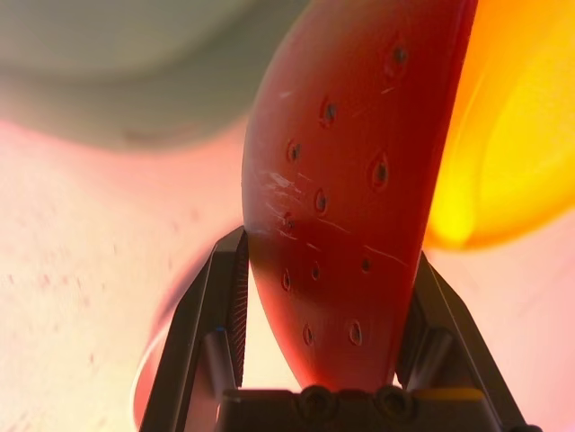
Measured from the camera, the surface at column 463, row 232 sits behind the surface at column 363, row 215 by 13.4cm.
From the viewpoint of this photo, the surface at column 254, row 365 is 23.1cm away.
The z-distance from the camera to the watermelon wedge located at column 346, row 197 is 8.3cm.
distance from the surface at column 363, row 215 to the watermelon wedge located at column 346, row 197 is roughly 0.6cm
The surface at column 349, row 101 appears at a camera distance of 7.7cm.
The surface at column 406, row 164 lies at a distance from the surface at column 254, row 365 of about 19.9cm.
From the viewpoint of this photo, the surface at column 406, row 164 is 7.0cm away.
